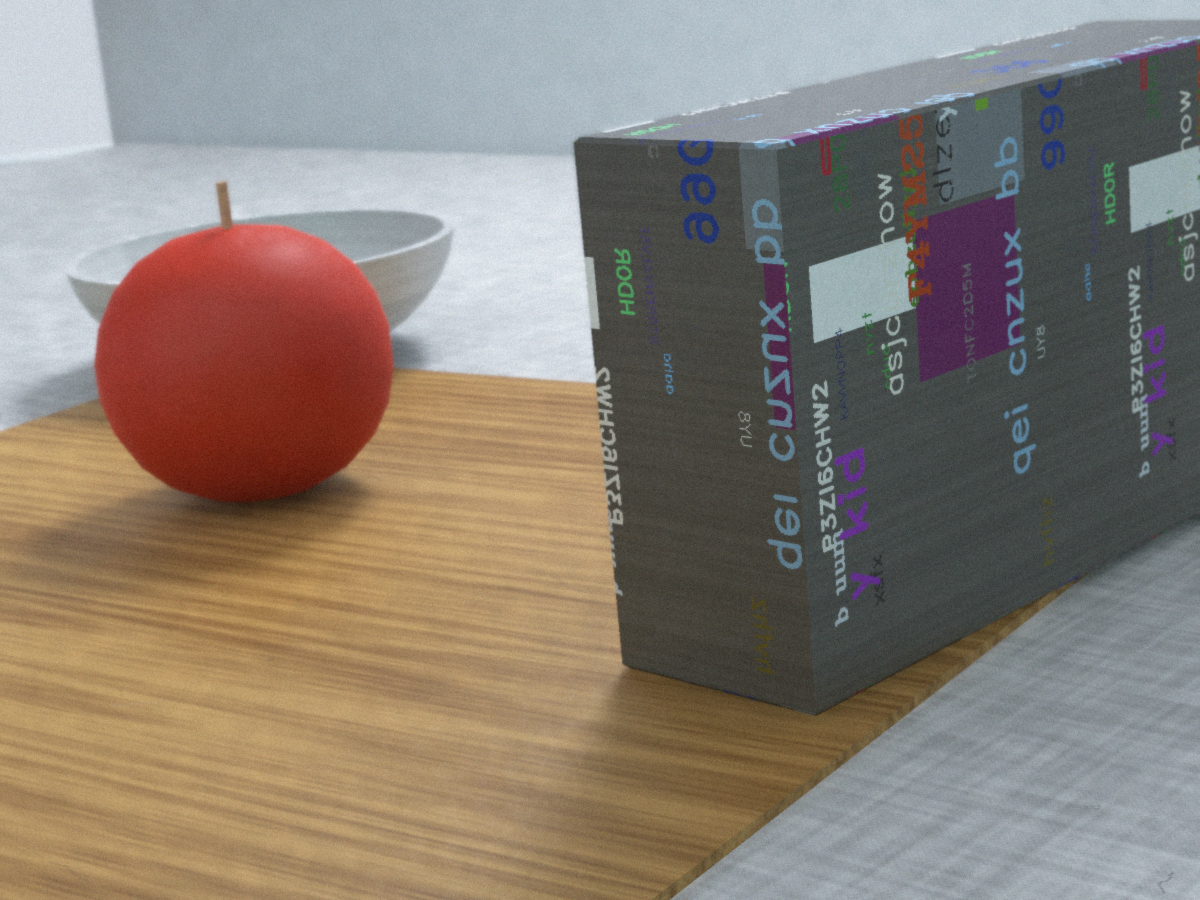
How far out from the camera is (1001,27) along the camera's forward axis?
844 mm

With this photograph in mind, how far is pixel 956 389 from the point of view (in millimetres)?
365

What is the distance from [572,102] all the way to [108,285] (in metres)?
0.431

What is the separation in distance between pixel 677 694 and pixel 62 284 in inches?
19.45

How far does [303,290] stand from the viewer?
1.550ft

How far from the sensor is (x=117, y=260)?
0.658 meters

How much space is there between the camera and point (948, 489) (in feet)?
1.204

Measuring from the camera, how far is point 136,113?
1.204m

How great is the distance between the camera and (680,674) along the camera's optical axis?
1.207ft

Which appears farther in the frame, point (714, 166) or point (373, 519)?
point (373, 519)

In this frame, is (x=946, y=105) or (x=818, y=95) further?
(x=818, y=95)

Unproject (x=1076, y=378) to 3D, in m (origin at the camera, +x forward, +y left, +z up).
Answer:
(0.391, -0.083, 0.012)

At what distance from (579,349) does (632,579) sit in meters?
0.259

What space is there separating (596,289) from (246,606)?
0.111 m

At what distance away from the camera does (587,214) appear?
1.168ft

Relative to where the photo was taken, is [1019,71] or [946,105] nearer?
[946,105]

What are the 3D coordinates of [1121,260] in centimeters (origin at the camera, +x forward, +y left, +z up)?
(39.7, -9.2, 3.3)
